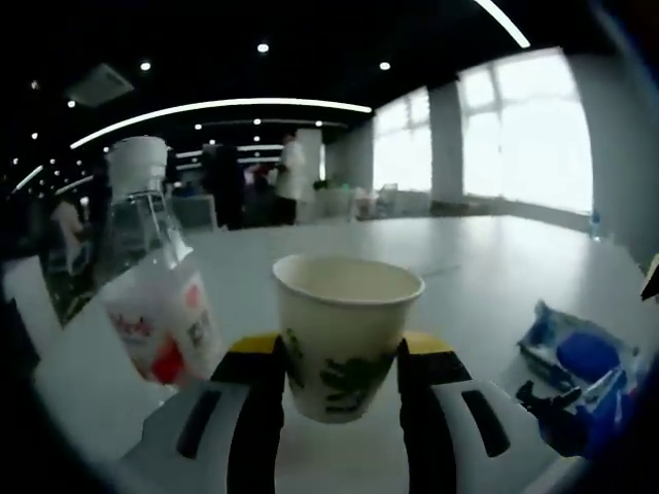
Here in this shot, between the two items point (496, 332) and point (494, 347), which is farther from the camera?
point (496, 332)

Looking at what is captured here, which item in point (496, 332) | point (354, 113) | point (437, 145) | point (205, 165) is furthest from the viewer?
point (354, 113)

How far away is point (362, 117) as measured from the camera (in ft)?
14.668

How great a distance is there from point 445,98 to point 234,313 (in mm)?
3409

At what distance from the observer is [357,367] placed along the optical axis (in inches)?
2.95

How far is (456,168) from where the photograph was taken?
7.982 ft

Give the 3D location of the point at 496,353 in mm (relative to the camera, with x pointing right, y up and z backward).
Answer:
(153, -108, -149)

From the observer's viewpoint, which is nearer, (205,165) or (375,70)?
(205,165)

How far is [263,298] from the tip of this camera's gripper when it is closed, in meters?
0.187

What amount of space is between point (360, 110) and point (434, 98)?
170.7 centimetres

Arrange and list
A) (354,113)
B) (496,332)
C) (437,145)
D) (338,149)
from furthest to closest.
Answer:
(338,149), (354,113), (437,145), (496,332)

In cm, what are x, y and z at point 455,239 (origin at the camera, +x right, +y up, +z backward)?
(37.3, 0.8, -62.7)

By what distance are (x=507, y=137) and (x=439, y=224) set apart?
6.260ft

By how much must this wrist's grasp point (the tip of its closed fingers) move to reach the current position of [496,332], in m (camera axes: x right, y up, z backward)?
(0.177, -0.050, -0.055)

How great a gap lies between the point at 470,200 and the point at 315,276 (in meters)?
2.752

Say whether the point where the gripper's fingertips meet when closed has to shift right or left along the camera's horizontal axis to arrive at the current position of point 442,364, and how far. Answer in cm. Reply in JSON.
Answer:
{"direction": "right", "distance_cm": 4.4}

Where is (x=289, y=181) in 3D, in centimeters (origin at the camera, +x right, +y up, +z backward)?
(-53.5, 66.4, -230.9)

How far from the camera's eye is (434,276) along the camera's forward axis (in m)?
0.350

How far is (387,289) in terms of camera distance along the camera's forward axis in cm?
10.9

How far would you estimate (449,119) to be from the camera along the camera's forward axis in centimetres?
237.6

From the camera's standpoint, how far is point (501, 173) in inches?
71.48

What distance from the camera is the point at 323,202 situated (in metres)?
2.044

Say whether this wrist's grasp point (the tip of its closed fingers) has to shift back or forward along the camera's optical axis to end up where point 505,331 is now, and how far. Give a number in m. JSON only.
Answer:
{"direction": "forward", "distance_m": 0.052}

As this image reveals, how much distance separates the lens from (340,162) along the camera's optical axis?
219.68 inches

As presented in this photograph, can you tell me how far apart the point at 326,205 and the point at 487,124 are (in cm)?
214.1

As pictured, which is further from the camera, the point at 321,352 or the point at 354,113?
the point at 354,113

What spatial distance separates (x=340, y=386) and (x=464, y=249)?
21.34 inches
